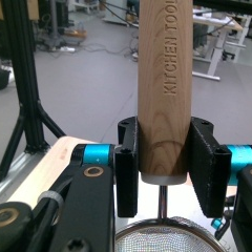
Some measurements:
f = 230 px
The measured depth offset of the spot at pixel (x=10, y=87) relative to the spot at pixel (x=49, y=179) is 1.59 m.
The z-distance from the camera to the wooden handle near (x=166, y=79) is 0.09 m.
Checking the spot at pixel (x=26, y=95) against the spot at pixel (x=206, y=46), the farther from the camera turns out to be the spot at pixel (x=206, y=46).
